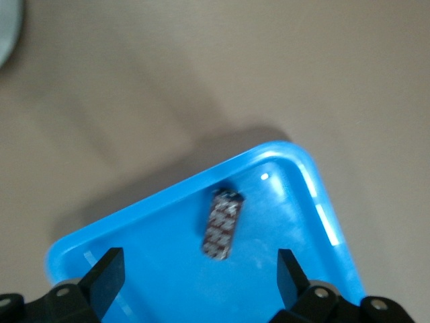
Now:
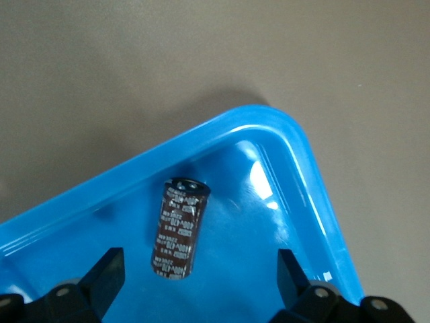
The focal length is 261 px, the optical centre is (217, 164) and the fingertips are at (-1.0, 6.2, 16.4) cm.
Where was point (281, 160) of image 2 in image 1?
[296, 178]
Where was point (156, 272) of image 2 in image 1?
[204, 255]
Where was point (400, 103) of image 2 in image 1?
[390, 134]
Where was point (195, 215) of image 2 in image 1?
[234, 215]
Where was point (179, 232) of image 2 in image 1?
[221, 227]
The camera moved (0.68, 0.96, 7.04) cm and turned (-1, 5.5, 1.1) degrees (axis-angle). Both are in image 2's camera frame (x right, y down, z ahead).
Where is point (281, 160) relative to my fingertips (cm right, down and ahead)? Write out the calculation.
Match in image 1: (296, 178)
Lens distortion: small
Without the rotation = (296, 178) rotated by (1, -5.5, -1.1) degrees = (269, 172)
Parallax in x = 269 - 281 = -12 px
Pixels from centre = 269 - 217 = 52 px
Depth = (focal length × move right - pixels from centre × move ahead) / parallax = (261 × 0.68 - 52 × 7.04) / (-12) = (177.48 - 366.08) / (-12) = -188.6 / (-12) = 15.7 cm
Right of the camera = (x - centre x) × depth / focal length = (281 - 217) × 15.7 / 261 = 3.8 cm
Down from the camera = (y - centre y) × depth / focal length = (160 - 164) × 15.7 / 261 = -0.2 cm
Offset = (right, down, depth) - fingertips = (3.8, -0.2, 15.7) - (-1.0, 6.2, 16.4) = (4.8, -6.4, -0.7) cm
Between the fingers? no
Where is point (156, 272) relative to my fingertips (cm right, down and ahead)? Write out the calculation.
Match in image 1: (204, 255)
Lens distortion: small
Without the rotation = (204, 255) rotated by (1, -5.5, -1.1) degrees = (181, 251)
Parallax in x = 181 - 156 = 25 px
Pixels from centre = 181 - 217 = -36 px
Depth = (focal length × move right - pixels from centre × move ahead) / parallax = (261 × 0.68 - (-36) × 7.04) / 25 = (177.48 - (-253.44)) / 25 = 430.92 / 25 = 17.2 cm
Right of the camera = (x - centre x) × depth / focal length = (156 - 217) × 17.2 / 261 = -4.0 cm
Down from the camera = (y - centre y) × depth / focal length = (272 - 164) × 17.2 / 261 = 7.1 cm
Offset = (right, down, depth) - fingertips = (-4.0, 7.1, 17.2) - (-1.0, 6.2, 16.4) = (-3.0, 0.9, 0.8) cm
Between the fingers? maybe
